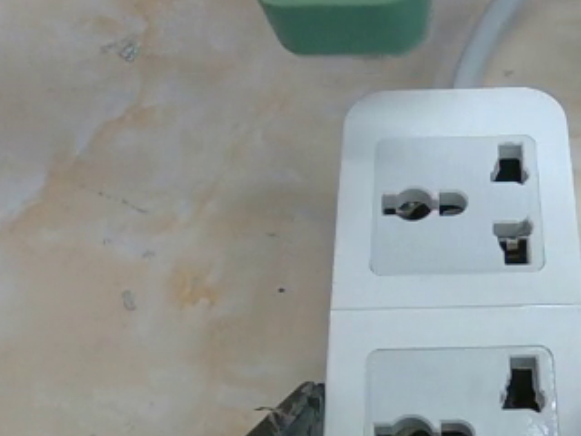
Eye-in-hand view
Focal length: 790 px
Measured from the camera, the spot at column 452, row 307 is 14.3 centimetres away.
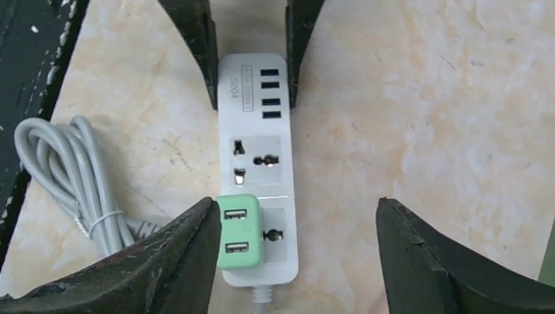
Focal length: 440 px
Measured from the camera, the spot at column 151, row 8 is 35.2 centimetres away.
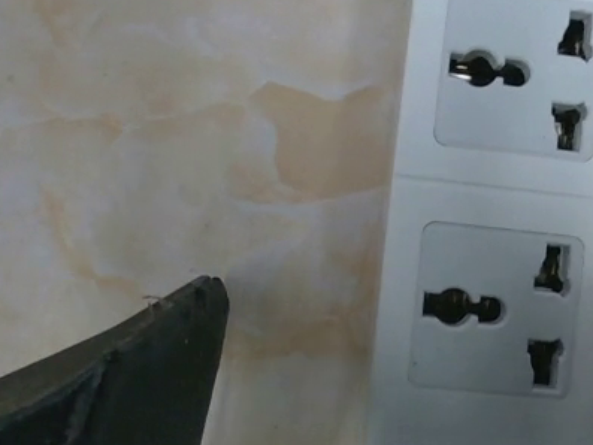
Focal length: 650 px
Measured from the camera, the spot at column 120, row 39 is 16.6 centimetres away.
